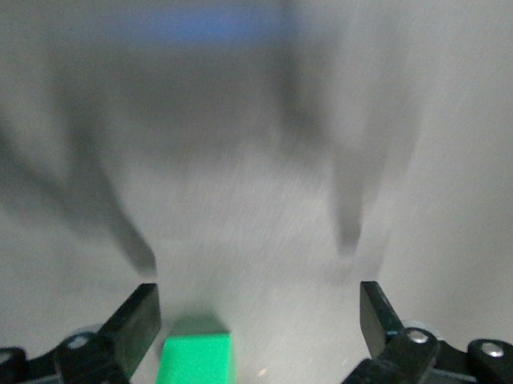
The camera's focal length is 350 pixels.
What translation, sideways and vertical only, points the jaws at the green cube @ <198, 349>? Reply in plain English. Just 3.1 cm to the left and 2.5 cm down.
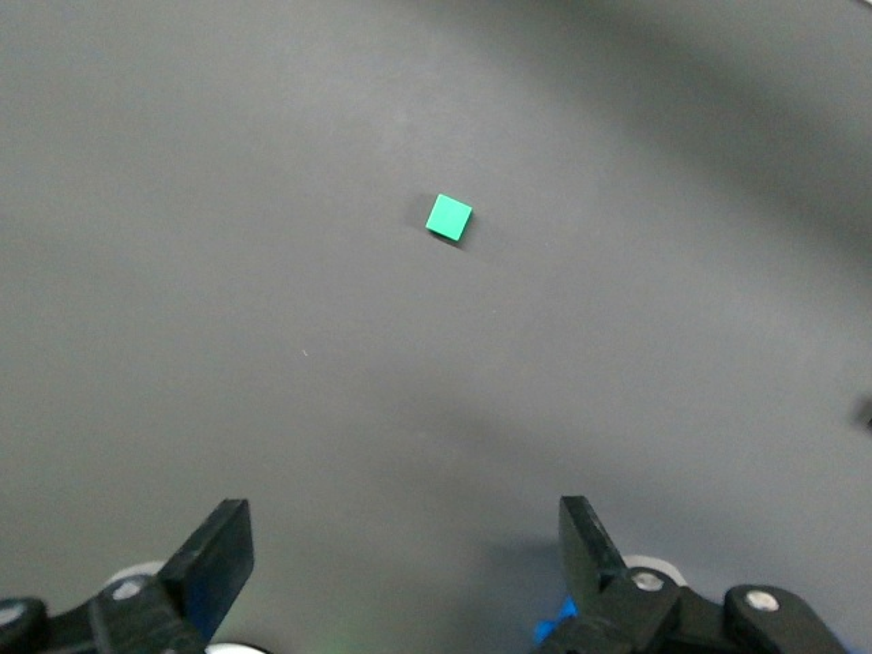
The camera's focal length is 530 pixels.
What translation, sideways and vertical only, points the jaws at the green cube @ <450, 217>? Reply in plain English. Just 2.0 cm to the right and 14.5 cm up.
